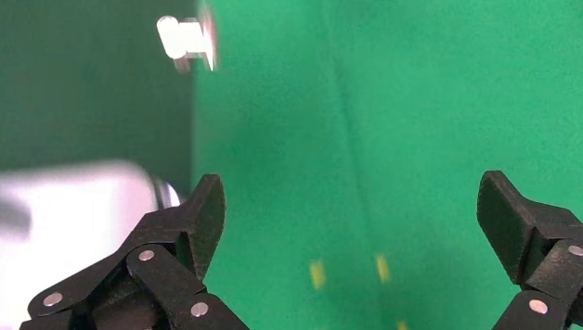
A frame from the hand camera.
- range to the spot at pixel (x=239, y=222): 418 mm
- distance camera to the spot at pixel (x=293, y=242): 401 mm
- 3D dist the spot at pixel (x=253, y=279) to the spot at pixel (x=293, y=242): 52 mm
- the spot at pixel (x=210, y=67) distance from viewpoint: 482 mm
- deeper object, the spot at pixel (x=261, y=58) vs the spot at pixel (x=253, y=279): the spot at pixel (x=261, y=58)
